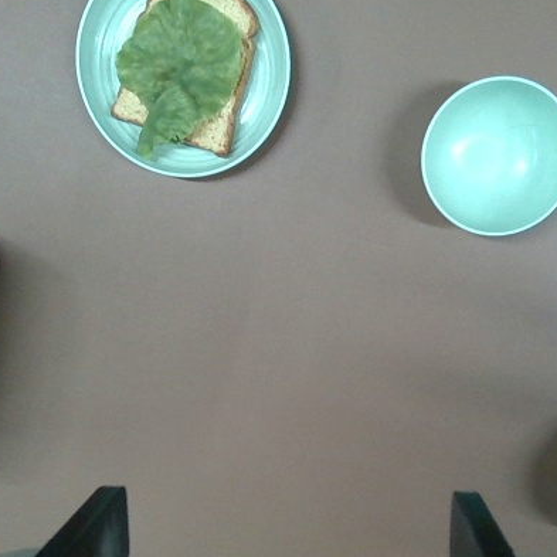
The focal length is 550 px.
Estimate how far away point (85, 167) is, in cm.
55.0
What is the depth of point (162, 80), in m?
0.50
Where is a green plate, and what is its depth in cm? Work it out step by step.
Pixel: (114, 9)
Edges: (77, 72), (289, 72)
Size in the image = 289 - 77 = 212 px
Actual size ≈ 19.8 cm
Distance from the camera = focal length * actual size / size in the image = 550 * 19.8 / 212 = 51.4 cm
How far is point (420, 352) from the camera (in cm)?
57.5
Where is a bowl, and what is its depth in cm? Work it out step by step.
Pixel: (501, 143)
Edges: (499, 77), (499, 234)
Size in the image = 234 - 77 = 157 px
Actual size ≈ 13.6 cm
Distance from the camera = focal length * actual size / size in the image = 550 * 13.6 / 157 = 47.6 cm
